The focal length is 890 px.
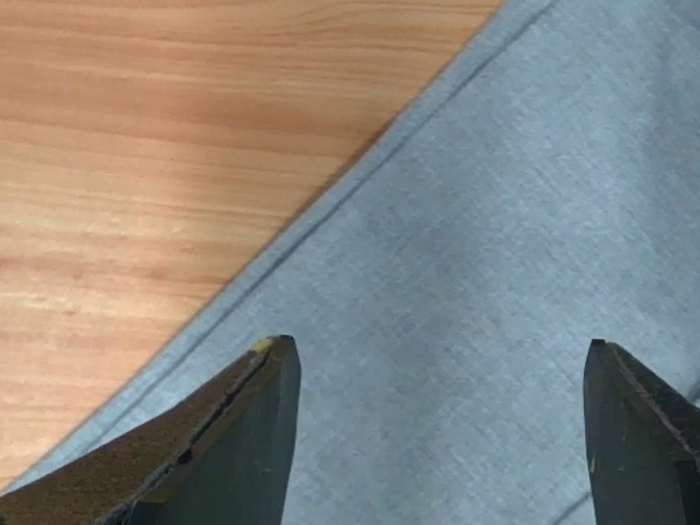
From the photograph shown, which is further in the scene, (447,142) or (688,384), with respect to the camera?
(688,384)

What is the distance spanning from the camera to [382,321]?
343 millimetres

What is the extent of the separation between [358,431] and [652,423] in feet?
0.819

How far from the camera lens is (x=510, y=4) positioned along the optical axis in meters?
0.346

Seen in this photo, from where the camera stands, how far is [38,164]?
1.044 ft

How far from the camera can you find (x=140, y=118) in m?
0.324

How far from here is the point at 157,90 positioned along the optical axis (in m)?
0.325

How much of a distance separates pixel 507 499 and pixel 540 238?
0.351ft

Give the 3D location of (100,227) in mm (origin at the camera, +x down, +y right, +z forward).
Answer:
(-12, -87, 323)

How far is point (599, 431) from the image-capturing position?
5.18 inches

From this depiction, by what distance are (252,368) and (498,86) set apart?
246 millimetres

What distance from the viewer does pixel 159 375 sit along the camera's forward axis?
328 millimetres

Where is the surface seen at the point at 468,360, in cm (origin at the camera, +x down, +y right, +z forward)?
(3.9, 4.8, 35.1)

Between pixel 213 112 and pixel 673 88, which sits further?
pixel 673 88

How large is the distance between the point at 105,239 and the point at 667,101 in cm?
23.0

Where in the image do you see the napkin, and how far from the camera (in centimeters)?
(585, 201), 35.7 centimeters

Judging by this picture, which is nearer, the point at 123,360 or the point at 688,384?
the point at 123,360

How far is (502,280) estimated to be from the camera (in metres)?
0.351
